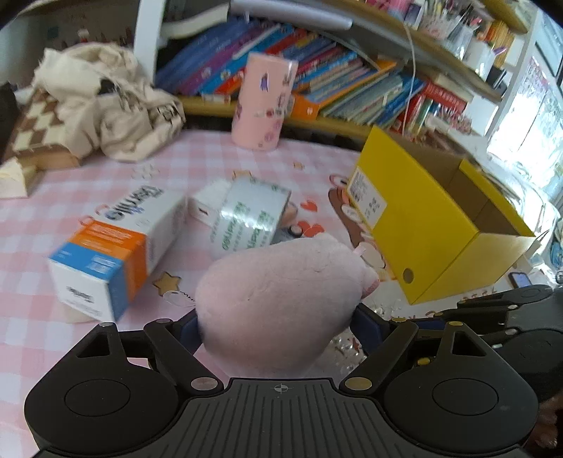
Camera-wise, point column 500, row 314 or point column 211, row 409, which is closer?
Point column 211, row 409
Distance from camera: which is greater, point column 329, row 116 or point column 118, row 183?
Point column 329, row 116
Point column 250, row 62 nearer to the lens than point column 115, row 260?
Nope
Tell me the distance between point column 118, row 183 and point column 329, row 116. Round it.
49 centimetres
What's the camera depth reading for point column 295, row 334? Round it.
11 centimetres
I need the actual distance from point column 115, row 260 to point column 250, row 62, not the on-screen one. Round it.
35 centimetres
